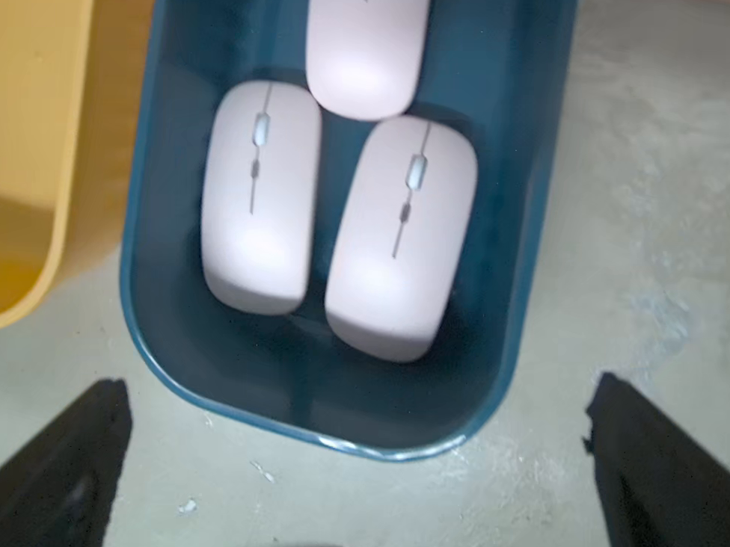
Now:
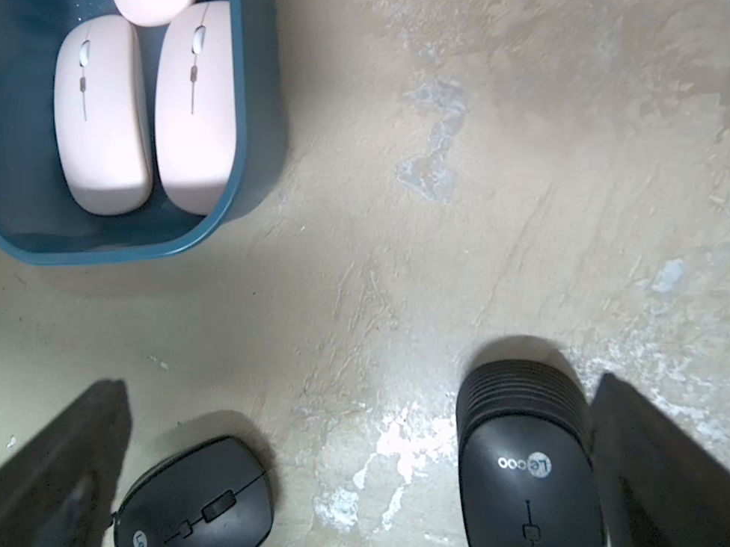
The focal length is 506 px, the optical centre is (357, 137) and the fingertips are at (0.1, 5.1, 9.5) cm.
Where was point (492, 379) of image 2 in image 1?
out of view
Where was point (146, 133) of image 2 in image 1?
[312, 245]
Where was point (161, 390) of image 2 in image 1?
[261, 499]
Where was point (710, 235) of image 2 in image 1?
out of view
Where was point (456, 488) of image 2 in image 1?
out of view
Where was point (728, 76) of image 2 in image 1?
out of view
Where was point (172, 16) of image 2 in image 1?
[377, 117]
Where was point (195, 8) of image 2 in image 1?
[410, 122]
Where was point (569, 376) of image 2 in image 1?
out of view
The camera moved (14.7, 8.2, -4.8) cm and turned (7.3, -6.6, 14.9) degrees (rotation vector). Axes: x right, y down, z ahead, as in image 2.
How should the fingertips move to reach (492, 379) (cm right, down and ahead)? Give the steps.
Match in image 1: out of view, so can't triangulate
Depth by eye ≈ 22.5 cm
Right of the camera ≈ 6.0 cm
Down from the camera ≈ 10.1 cm
From the fingertips = (right, down, depth) - fingertips = (6.0, 10.1, 22.5) - (0.1, 5.1, 9.5) = (5.9, 5.0, 13.0) cm
Would the fingertips close on that exact spot? no
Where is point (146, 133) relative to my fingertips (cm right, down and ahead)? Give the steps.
Match in image 1: (312, 245)
Lens distortion: small
With the camera's turn undone = (312, 245) rotated by (-7.3, 6.6, -14.9) degrees = (408, 315)
Shift in x = 408 - 146 = 262 px
Pixels from centre = 408 - 357 = 51 px
Depth = (focal length · move right - pixels from centre · move ahead) / shift = (506 · 14.7 - 51 · (-4.8)) / 262 = (7438.2 - (-244.8)) / 262 = 7683 / 262 = 29.3 cm
Right of the camera = (x - centre x) · depth / focal length = (146 - 357) · 29.3 / 506 = -12.2 cm
Down from the camera = (y - centre y) · depth / focal length = (133 - 137) · 29.3 / 506 = -0.2 cm
From the fingertips = (right, down, depth) - fingertips = (-12.2, -0.2, 29.3) - (0.1, 5.1, 9.5) = (-12.3, -5.3, 19.8) cm
Would the fingertips close on that exact spot? no
